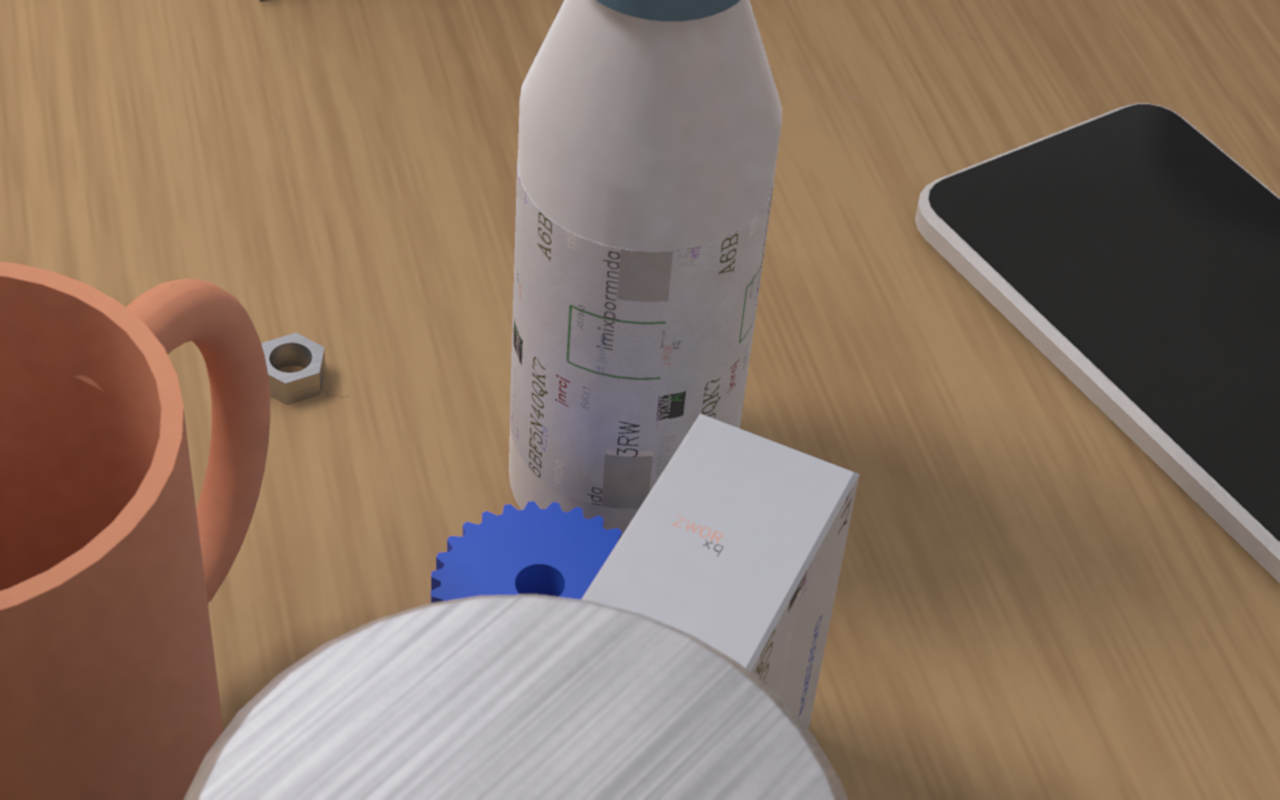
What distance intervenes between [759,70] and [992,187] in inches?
5.91

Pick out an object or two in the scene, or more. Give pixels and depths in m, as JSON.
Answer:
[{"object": "mug", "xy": [139, 585], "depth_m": 0.299}]

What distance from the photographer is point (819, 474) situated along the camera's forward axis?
356mm

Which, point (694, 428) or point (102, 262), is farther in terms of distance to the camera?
point (102, 262)

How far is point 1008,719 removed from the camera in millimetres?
413

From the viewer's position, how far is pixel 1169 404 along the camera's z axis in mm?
461

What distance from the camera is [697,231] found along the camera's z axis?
1.227 ft

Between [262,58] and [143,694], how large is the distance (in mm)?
255

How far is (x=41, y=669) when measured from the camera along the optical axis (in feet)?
0.961

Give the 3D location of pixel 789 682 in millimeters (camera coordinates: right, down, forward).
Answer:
(25, 47, 367)

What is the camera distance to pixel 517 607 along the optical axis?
0.230 metres

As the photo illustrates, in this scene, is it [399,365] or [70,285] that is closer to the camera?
[70,285]

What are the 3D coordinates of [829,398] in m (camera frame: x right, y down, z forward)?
(0.040, 0.000, 0.468)

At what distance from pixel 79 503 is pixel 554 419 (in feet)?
0.306

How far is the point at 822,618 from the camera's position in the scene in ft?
1.232

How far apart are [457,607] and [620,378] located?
17.1cm

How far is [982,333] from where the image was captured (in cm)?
48.4

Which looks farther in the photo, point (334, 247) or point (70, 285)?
point (334, 247)
